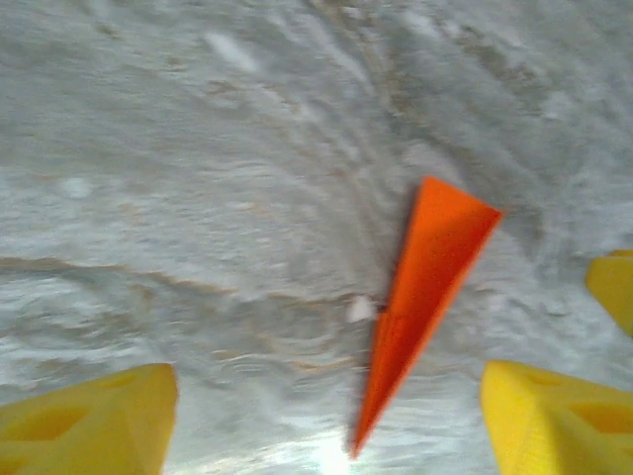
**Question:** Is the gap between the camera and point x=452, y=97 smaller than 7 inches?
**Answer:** No.

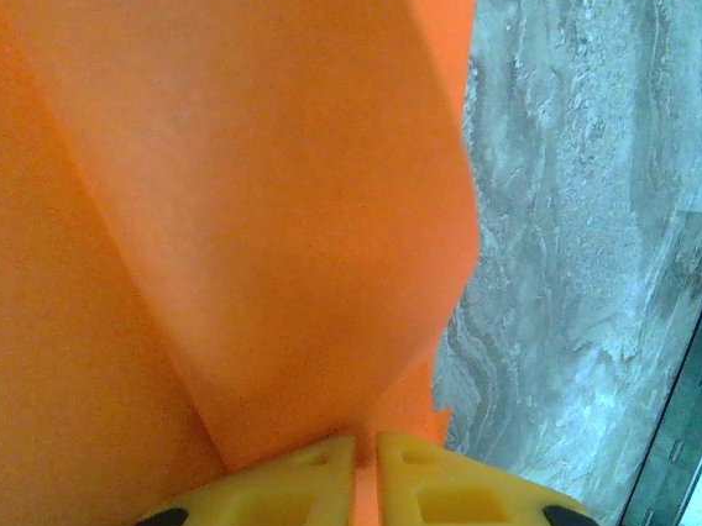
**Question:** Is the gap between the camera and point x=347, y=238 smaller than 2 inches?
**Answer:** No.

